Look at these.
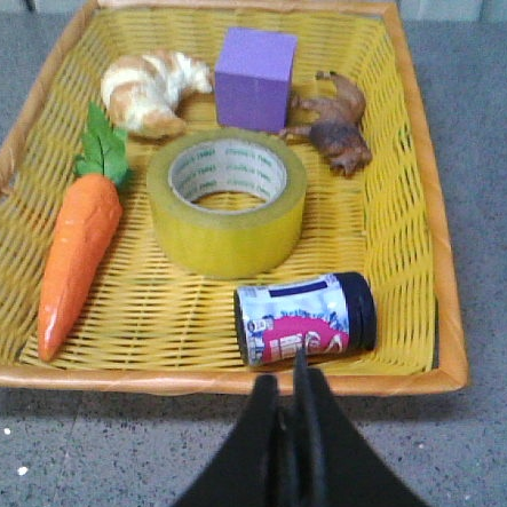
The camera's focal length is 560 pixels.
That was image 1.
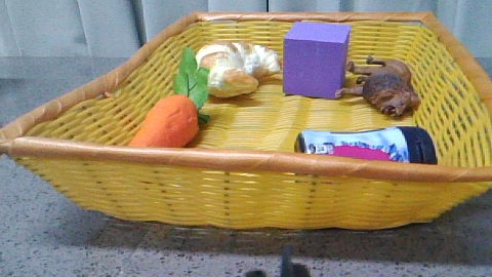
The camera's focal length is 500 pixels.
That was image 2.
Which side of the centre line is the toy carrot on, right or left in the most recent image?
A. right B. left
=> B
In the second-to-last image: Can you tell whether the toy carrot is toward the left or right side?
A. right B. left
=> B
